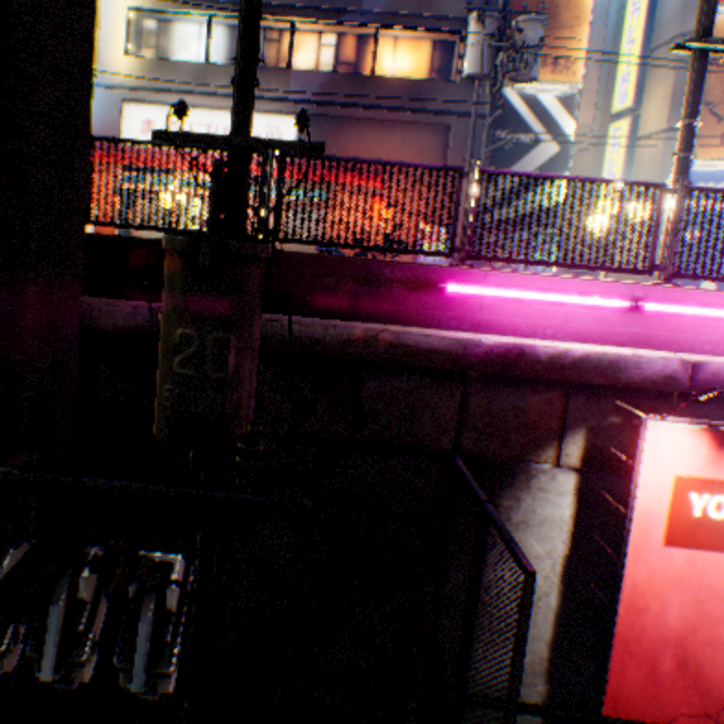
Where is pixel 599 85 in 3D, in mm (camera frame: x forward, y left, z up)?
(23118, -8896, 10667)

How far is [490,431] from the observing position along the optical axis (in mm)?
7384

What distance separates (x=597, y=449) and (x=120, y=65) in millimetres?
18730

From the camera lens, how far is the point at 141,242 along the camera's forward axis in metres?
6.88

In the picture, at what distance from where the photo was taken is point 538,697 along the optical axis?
8.19 m

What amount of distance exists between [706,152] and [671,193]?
14.3 metres

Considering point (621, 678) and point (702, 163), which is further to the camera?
point (702, 163)

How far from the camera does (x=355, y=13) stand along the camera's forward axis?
1855 cm

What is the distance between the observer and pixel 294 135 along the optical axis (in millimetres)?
19397

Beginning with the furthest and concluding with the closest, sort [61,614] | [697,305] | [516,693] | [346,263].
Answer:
[697,305]
[346,263]
[516,693]
[61,614]

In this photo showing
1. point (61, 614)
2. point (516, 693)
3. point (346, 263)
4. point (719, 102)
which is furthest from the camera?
point (719, 102)

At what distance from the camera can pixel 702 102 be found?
63.5 ft

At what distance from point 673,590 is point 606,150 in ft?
65.8

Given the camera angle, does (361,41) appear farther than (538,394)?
Yes

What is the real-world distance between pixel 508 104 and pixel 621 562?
16.4m

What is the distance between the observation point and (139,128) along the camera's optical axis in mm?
18831

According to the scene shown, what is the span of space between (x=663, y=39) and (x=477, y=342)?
1929 centimetres

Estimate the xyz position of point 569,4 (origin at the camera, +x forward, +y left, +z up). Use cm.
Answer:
(1898, -654, 1153)

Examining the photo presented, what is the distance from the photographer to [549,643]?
317 inches

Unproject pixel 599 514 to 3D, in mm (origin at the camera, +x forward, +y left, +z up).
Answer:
(7749, -2740, -1750)

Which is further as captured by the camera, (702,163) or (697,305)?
(702,163)

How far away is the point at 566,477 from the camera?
7616 mm

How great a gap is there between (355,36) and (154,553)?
2123 centimetres
